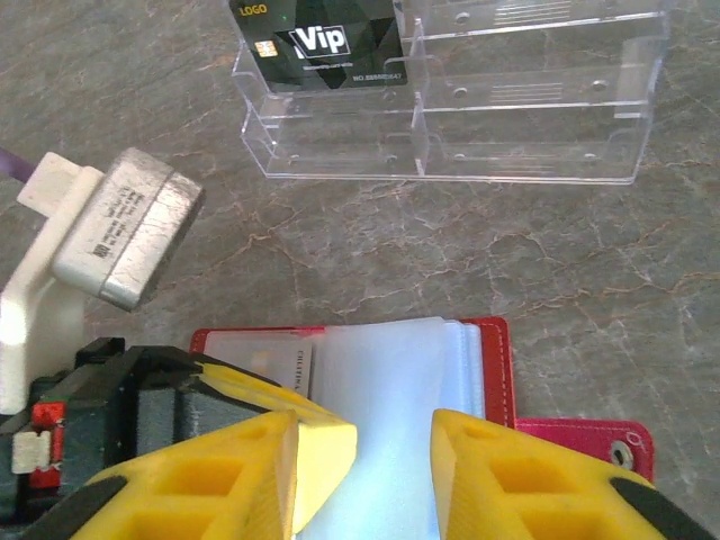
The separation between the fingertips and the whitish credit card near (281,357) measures 12.6 cm.
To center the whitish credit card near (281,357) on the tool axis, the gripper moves 4.0 cm left and 6.0 cm down.
